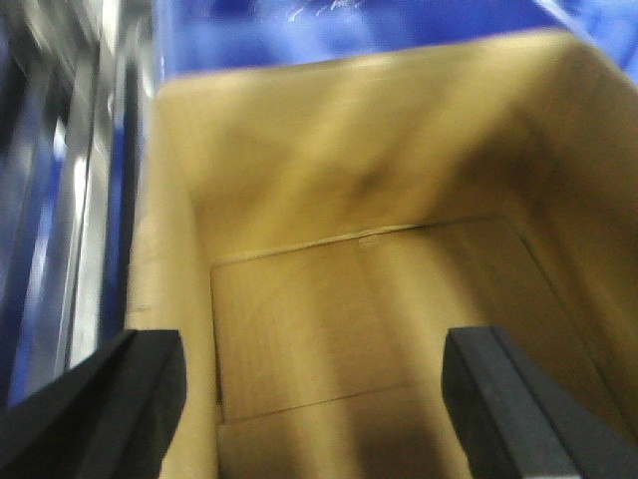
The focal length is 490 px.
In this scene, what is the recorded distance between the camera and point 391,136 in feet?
1.230

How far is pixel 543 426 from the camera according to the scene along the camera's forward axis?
0.258 feet

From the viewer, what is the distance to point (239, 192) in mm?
385

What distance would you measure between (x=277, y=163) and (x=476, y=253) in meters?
0.210

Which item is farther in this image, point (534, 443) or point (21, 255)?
point (21, 255)

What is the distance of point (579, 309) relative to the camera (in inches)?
16.09

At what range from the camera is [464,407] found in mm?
97

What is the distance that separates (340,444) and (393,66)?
26.4 centimetres

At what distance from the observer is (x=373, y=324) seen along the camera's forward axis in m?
0.409

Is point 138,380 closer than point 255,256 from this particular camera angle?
Yes

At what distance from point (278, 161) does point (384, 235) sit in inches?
5.78

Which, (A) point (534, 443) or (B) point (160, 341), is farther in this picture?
(B) point (160, 341)

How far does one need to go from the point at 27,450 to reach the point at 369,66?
1.002 ft

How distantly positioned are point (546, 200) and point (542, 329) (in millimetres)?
113

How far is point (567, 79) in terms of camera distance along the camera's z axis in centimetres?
36.5

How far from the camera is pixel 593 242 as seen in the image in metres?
0.390

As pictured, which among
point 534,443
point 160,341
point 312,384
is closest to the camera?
point 534,443

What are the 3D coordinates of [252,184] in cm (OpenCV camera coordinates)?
(-4.2, -2.6, 38.2)

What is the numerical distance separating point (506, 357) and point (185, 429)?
0.172 meters

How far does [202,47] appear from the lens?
712 millimetres

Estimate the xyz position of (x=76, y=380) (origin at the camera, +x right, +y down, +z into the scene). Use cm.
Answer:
(-4.2, 3.0, 9.1)

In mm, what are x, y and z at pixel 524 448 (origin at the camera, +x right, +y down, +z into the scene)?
(33, 35, 75)

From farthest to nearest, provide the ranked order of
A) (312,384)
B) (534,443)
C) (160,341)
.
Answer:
(312,384)
(160,341)
(534,443)
